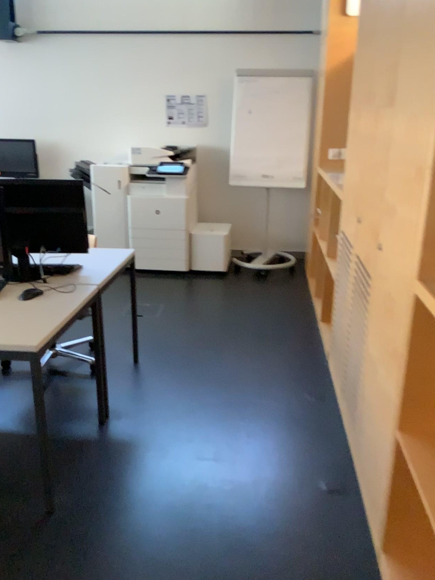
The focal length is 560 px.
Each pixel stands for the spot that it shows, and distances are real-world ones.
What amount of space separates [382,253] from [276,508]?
1102 millimetres

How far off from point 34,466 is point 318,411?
145cm

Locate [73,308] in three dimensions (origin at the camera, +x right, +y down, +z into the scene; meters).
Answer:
(-0.61, 0.08, 2.35)

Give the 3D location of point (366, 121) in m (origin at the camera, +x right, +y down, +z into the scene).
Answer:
(0.71, -0.80, 2.65)

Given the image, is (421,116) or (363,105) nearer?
(421,116)

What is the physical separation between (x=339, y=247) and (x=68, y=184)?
1.61m

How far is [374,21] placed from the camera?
8.09 feet

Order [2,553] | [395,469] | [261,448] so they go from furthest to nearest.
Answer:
[261,448], [2,553], [395,469]

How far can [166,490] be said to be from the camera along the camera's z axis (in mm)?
2354

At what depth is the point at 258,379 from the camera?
333cm

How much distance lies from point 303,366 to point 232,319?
921 mm

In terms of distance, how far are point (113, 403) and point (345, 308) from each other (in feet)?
4.49

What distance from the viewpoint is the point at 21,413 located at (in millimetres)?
2867

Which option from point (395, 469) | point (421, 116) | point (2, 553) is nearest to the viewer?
point (421, 116)

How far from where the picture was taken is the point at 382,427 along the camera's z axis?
2.02m

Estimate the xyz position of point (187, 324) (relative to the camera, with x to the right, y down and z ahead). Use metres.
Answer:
(-0.23, 0.26, 4.17)

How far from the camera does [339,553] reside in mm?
2035

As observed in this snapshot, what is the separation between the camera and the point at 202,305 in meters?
4.58

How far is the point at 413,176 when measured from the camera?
1.77 metres

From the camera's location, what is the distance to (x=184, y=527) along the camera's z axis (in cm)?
215

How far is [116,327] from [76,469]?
1.75m

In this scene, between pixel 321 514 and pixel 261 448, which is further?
pixel 261 448

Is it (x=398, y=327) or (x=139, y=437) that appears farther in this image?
(x=139, y=437)
